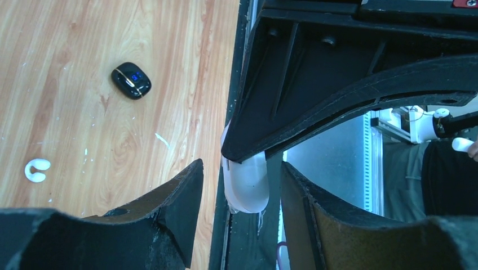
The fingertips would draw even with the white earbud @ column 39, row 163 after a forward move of 3.0 inches.
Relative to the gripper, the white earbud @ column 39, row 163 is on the left.
